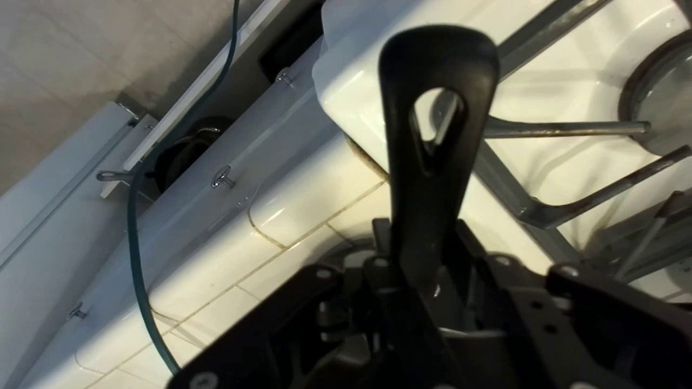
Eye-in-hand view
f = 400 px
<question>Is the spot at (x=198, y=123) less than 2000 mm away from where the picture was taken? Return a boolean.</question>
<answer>True</answer>
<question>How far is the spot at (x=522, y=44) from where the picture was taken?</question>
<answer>218 mm.</answer>
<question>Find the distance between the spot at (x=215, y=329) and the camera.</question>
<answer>395 mm.</answer>
